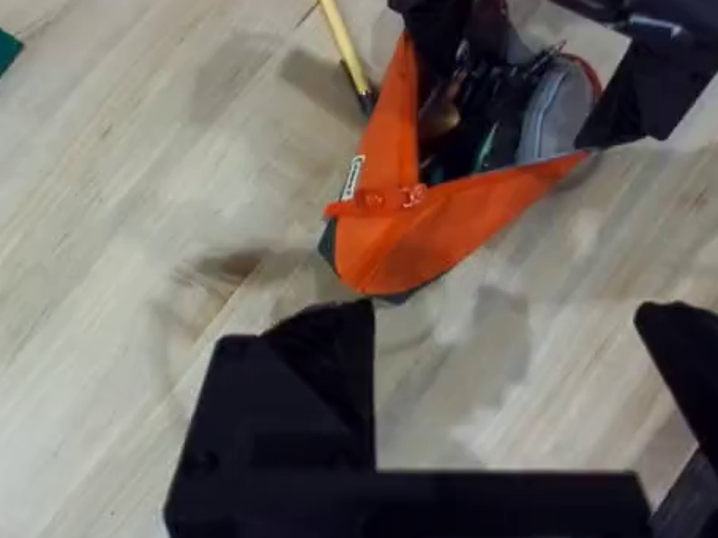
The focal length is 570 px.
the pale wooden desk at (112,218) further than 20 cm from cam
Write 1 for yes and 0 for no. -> 1
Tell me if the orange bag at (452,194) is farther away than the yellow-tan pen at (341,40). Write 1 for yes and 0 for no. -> 0
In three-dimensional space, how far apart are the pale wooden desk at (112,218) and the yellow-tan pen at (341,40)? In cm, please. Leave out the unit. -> 21.5
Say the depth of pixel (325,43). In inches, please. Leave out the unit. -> 17.5
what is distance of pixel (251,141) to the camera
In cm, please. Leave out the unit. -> 43.4
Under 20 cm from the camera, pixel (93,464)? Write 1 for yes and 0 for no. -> 0
